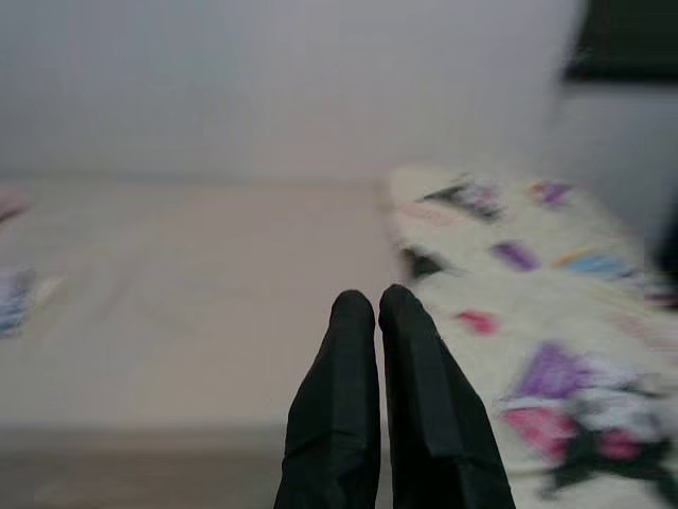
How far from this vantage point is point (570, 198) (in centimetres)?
112.9

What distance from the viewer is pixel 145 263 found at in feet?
2.956

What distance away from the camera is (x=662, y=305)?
2.593ft

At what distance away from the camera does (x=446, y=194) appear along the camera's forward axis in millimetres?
1137

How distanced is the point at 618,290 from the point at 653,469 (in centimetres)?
41.1

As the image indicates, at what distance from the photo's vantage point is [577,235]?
1004 millimetres

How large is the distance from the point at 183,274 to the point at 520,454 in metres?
0.674

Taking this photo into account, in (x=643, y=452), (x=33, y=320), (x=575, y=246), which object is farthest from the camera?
(x=575, y=246)

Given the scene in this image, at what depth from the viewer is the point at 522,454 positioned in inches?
20.07

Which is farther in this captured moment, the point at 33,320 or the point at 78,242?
the point at 78,242

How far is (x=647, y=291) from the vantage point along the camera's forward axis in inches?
32.89

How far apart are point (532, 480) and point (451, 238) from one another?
21.39 inches

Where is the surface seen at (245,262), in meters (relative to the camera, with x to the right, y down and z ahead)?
(-0.204, 0.019, 0.908)

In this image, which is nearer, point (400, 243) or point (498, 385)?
point (498, 385)

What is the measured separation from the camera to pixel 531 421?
21.27 inches

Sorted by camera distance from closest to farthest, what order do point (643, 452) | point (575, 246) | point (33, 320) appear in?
1. point (643, 452)
2. point (33, 320)
3. point (575, 246)

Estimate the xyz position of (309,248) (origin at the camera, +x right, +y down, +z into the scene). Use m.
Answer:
(-0.072, -0.010, 0.958)

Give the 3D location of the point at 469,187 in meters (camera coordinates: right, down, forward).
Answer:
(0.344, -0.178, 1.161)

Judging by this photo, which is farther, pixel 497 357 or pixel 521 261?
pixel 521 261

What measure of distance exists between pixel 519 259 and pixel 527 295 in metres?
0.139

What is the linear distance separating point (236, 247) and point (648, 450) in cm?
78.9

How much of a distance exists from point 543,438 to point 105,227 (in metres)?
1.009

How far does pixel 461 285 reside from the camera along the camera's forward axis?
2.569ft
